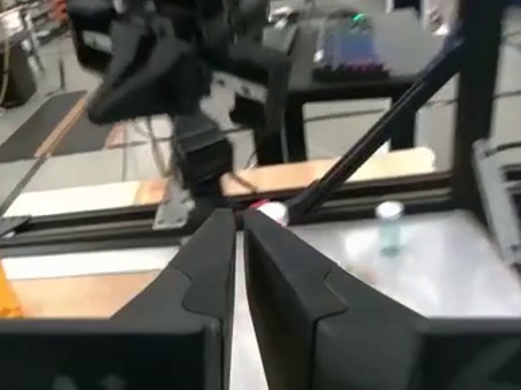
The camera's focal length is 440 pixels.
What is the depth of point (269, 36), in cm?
104.1
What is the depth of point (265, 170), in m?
0.764
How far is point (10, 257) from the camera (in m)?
0.690
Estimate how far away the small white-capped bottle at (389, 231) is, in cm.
57.3
